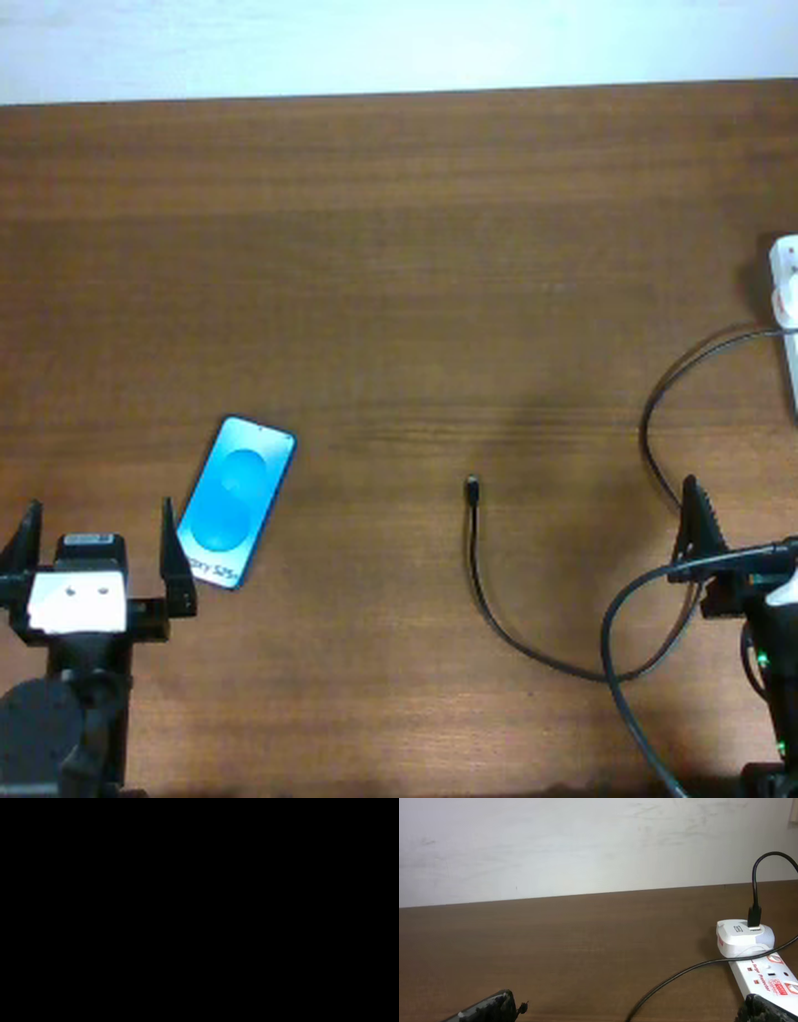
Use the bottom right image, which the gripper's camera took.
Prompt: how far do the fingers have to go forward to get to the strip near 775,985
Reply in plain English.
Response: About 146 mm, forward only.

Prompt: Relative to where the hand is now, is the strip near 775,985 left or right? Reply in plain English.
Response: The strip near 775,985? right.

